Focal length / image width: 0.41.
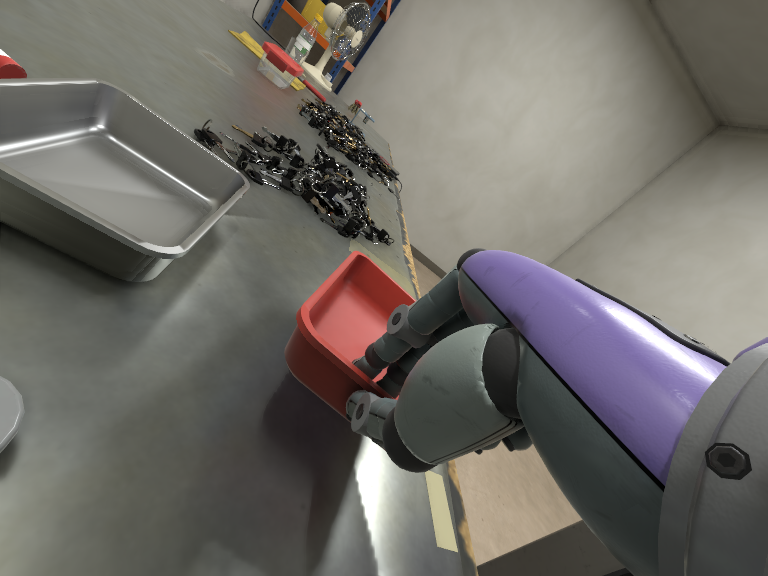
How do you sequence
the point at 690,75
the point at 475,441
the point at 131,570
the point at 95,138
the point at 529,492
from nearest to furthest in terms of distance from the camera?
the point at 475,441
the point at 131,570
the point at 95,138
the point at 529,492
the point at 690,75

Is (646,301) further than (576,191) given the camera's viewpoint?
No

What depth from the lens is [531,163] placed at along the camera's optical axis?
10.276 ft

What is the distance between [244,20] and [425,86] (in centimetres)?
180.0

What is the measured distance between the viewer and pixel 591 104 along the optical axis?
2.885m

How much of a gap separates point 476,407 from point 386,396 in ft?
0.292

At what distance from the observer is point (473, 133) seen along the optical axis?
2.990m

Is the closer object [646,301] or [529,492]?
[529,492]

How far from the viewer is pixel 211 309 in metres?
0.222

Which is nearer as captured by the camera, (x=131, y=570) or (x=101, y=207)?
(x=131, y=570)

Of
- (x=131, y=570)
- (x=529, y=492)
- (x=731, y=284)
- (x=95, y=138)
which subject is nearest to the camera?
(x=131, y=570)

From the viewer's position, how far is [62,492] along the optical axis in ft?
0.391

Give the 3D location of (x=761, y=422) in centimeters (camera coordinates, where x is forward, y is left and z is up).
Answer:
(3.8, -4.3, -1.5)

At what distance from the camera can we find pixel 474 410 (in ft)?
0.263

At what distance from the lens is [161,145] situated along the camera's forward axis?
0.276 m

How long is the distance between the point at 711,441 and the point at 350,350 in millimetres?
202

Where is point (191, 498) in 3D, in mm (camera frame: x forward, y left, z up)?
(144, 84, -92)

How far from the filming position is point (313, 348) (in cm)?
16.1

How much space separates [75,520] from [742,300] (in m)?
3.140

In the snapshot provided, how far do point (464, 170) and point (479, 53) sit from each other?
3.004ft

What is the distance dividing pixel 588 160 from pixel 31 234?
382.7cm

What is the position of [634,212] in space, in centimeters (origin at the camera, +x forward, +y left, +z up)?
(317.5, -241.4, 72.8)

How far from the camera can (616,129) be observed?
2.992 metres
